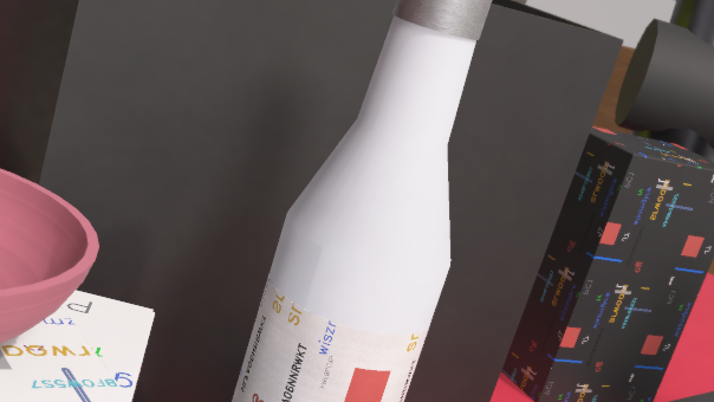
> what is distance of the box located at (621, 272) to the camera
631 mm.
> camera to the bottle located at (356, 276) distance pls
348 mm.
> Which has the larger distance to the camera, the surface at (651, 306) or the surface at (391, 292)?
The surface at (651, 306).
